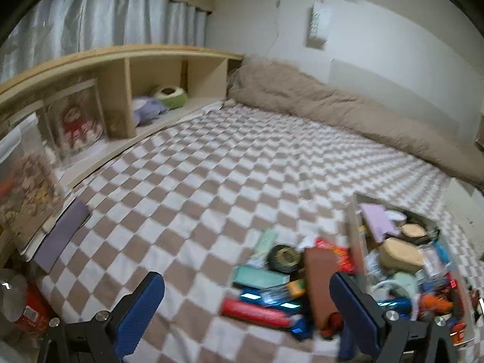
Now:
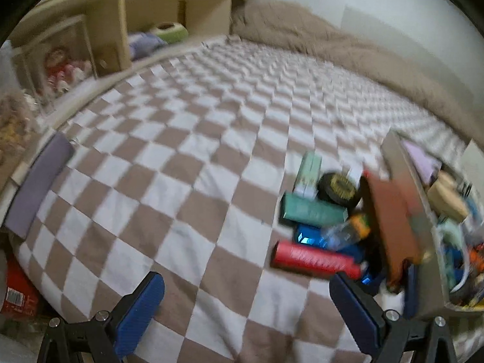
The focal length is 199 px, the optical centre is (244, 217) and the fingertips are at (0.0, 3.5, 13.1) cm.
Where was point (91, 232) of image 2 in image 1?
[105, 280]
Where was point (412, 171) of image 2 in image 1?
[362, 234]
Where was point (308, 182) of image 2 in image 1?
[260, 255]
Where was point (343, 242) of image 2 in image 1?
[275, 300]
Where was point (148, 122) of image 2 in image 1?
[147, 199]
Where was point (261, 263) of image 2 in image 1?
[213, 311]
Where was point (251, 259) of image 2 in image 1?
[206, 308]
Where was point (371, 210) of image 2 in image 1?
[306, 276]
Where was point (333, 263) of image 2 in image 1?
[265, 315]
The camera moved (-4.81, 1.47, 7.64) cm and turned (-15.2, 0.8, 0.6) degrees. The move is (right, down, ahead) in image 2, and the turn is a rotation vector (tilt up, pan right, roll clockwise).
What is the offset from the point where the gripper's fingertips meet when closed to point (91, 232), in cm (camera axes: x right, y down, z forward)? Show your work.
Same point in image 1: (105, 280)
Lens distortion: too large to triangulate
Depth: about 13.6 cm
Right of the camera: about -13.5 cm
Down from the camera: about 1.4 cm
Offset = (right, down, depth) - fingertips = (-13.5, 1.4, 13.6) - (0.0, 3.5, 13.1) = (-13.5, -2.1, 0.5) cm
Between the fingers? no
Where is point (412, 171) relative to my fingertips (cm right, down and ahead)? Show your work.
Same point in image 1: (362, 234)
Lens distortion: too large to triangulate
Depth: about 18.9 cm
Right of the camera: about 22.2 cm
Down from the camera: about -6.0 cm
Offset = (right, down, depth) - fingertips = (22.2, -6.0, 18.9) - (0.0, 3.5, 13.1) = (22.2, -9.5, 5.8) cm
Between the fingers? no
